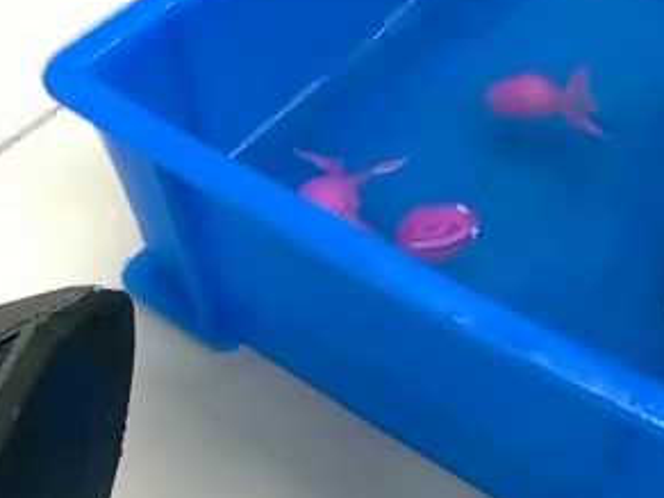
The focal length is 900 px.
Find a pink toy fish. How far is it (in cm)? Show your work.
Pixel: (437, 230)
Endpoints: (396, 233), (478, 233)
Size in pixels = 478 - 396 = 82 px
True size ≈ 2.3 cm
Distance = focal length × true size / size in pixels = 900 × 2.3 / 82 = 25.2 cm
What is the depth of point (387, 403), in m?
0.218
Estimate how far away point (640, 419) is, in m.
0.149
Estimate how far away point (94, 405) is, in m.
0.084
